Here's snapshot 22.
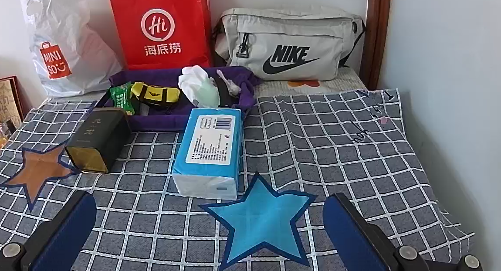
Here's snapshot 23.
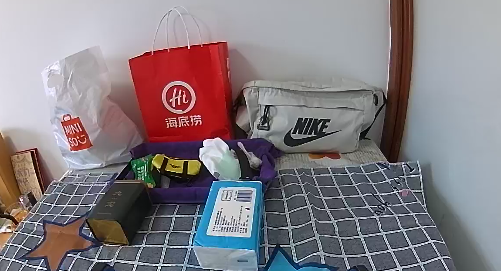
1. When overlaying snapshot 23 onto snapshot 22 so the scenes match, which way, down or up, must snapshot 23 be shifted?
Up.
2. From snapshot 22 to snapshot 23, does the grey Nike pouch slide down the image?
Yes.
